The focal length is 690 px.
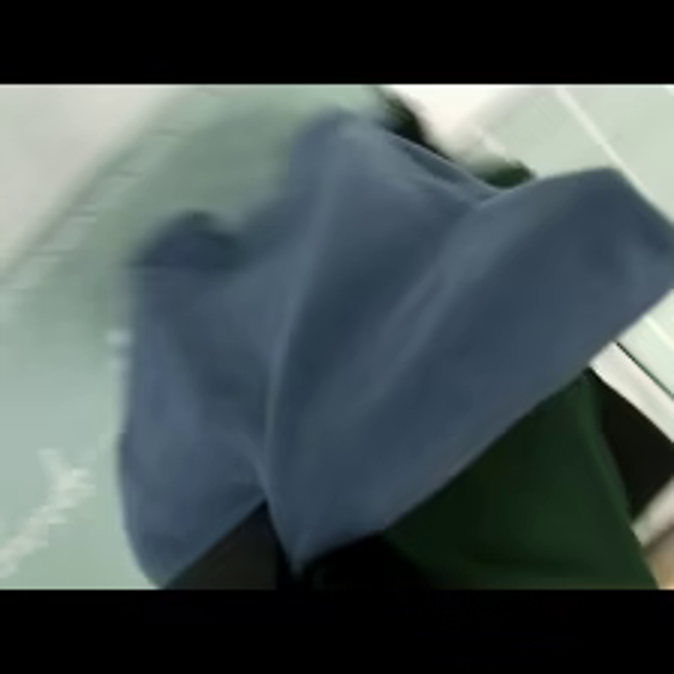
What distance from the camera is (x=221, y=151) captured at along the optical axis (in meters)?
0.465

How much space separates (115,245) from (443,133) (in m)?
0.237

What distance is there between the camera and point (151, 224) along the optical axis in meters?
0.475

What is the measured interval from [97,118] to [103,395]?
190mm

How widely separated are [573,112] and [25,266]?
39.0 centimetres

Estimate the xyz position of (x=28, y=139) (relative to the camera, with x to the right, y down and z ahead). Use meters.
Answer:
(-0.178, -0.158, 0.466)

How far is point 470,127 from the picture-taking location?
1.529ft

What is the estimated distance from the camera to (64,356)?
49.3 cm

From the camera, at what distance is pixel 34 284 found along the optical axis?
1.591ft

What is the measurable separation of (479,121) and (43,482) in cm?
40.0

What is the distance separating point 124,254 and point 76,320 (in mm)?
59

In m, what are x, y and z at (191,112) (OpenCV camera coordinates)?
(-0.068, -0.176, 0.464)

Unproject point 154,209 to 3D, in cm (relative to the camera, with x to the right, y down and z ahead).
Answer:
(-9.4, -11.4, 47.3)

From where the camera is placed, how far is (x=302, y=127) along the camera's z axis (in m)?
0.461

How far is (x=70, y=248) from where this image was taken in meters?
0.481

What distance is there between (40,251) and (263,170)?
0.166 m

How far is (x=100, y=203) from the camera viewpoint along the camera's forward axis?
1.556ft

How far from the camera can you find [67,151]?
468mm
